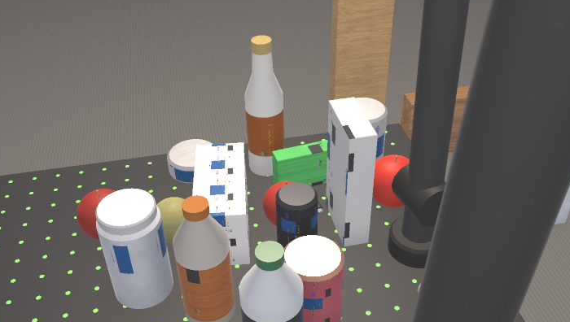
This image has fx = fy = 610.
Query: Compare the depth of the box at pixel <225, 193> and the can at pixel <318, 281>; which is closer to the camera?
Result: The can.
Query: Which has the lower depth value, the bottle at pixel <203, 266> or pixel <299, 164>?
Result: The bottle at pixel <203, 266>.
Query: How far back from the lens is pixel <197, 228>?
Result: 68.0 cm.
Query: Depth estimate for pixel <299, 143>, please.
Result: 107.5 cm.
